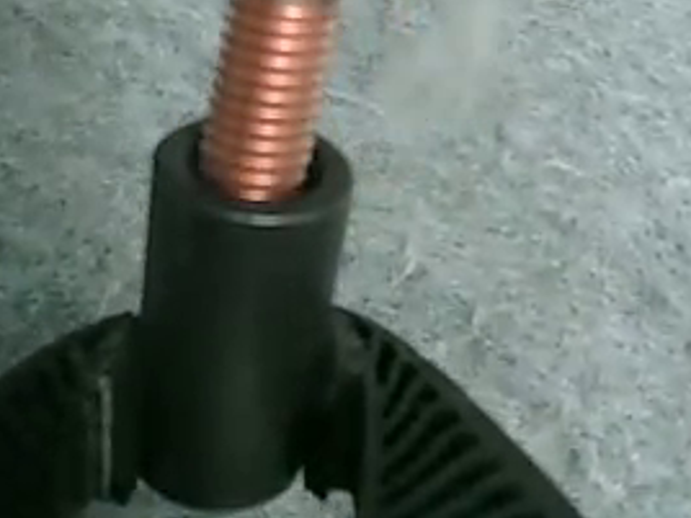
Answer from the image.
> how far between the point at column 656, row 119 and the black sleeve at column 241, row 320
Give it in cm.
Approximately 23.1 cm
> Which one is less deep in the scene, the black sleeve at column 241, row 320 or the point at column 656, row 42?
The black sleeve at column 241, row 320
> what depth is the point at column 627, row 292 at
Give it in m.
Approximately 0.272 m
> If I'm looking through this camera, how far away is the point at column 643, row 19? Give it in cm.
Approximately 34.7 cm
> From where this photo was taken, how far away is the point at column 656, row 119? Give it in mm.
Approximately 317 mm
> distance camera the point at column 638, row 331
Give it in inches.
Approximately 10.4 in
